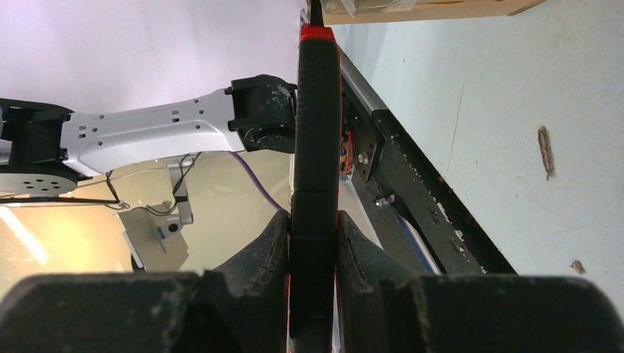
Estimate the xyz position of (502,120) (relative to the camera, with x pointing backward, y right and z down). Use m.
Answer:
(-0.195, 0.116, -0.035)

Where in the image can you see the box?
[412,9]

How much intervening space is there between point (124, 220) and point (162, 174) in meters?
0.159

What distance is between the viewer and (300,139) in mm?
111

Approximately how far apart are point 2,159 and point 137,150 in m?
0.135

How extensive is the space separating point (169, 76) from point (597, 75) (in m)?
0.673

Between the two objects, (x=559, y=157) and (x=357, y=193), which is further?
(x=357, y=193)

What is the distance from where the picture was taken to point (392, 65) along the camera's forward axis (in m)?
0.314

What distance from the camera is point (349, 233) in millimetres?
108

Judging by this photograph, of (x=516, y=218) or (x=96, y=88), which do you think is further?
(x=96, y=88)

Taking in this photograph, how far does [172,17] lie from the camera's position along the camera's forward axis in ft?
1.862

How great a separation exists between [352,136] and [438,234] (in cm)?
17.8

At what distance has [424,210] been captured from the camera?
284 mm

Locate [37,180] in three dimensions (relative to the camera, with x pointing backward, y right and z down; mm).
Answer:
(-348, -308, 4)

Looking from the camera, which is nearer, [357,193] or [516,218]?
[516,218]

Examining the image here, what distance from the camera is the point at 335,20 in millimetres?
154

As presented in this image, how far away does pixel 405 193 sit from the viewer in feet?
1.034

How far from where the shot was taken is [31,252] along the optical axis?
1.006 metres
